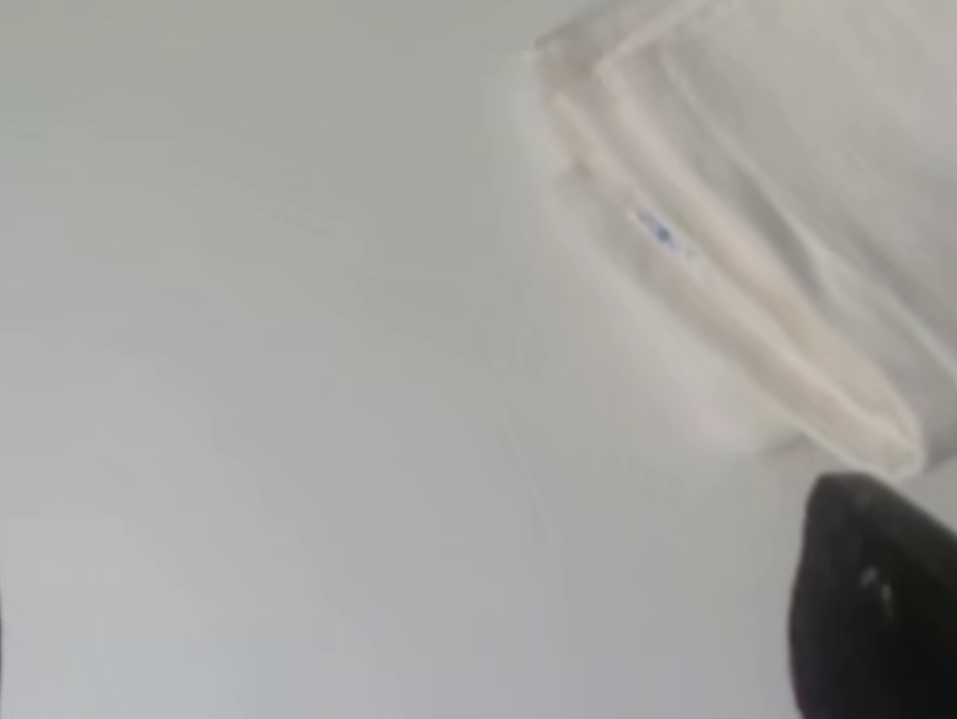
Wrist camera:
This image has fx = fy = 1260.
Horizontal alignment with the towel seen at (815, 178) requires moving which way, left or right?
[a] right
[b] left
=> a
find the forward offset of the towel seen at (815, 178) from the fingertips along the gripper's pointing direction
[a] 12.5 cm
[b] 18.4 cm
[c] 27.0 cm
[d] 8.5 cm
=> c
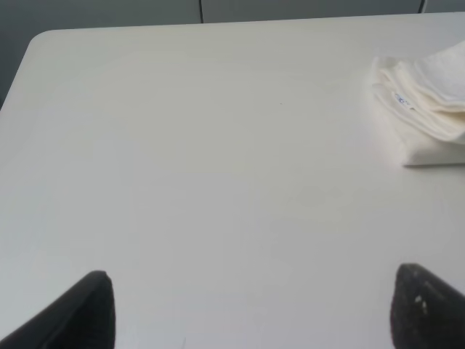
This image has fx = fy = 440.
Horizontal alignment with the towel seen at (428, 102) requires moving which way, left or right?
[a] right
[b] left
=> a
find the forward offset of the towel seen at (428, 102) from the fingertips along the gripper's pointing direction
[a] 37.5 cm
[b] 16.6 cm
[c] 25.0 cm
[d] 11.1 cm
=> a
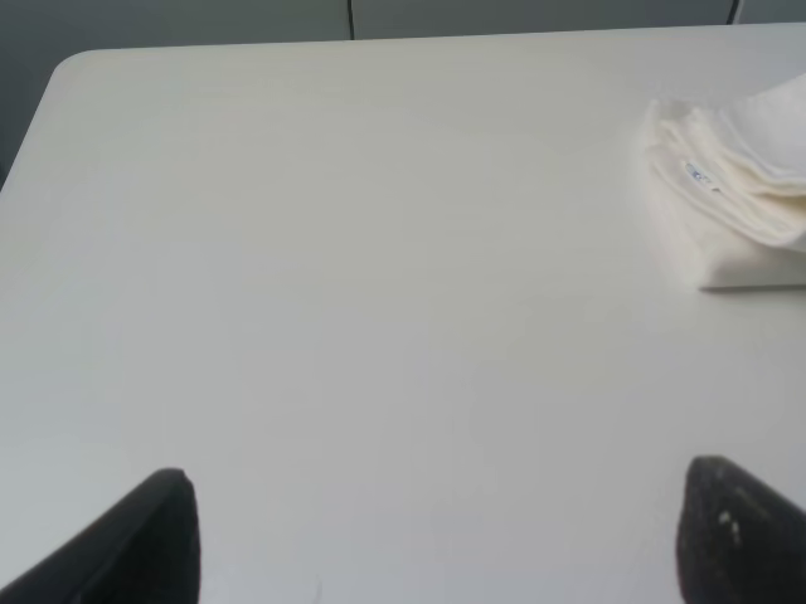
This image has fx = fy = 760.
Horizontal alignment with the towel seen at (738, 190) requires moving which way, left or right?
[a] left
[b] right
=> b
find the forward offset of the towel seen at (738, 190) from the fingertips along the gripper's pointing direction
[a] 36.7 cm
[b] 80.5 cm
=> a
